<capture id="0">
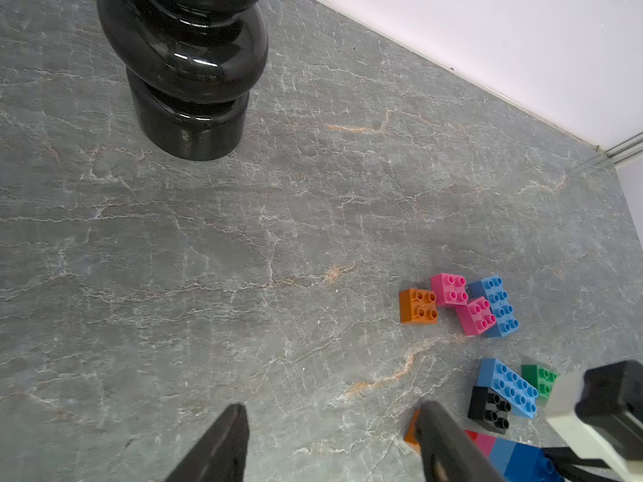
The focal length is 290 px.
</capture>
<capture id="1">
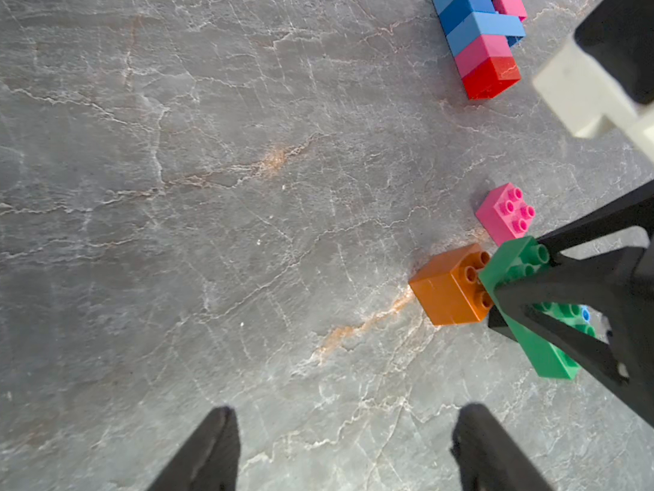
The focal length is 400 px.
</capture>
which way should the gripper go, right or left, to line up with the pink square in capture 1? right
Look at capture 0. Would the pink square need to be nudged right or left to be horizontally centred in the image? left
